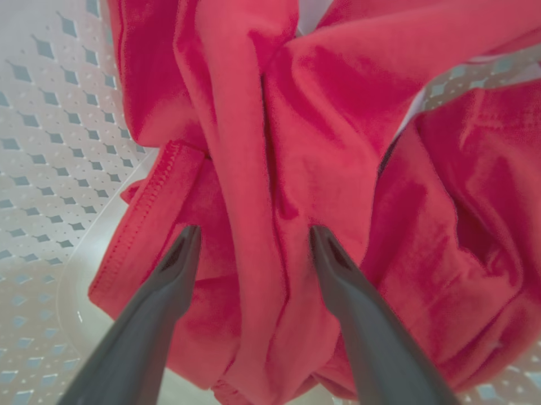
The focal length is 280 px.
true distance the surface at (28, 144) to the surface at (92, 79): 4.2 cm
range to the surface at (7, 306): 14.5 cm
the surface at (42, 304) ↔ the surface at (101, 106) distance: 12.6 cm
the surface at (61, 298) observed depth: 16.6 cm
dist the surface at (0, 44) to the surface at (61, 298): 14.6 cm
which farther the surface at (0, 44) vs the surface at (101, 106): the surface at (101, 106)
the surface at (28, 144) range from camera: 11.9 cm
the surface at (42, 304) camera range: 16.1 cm
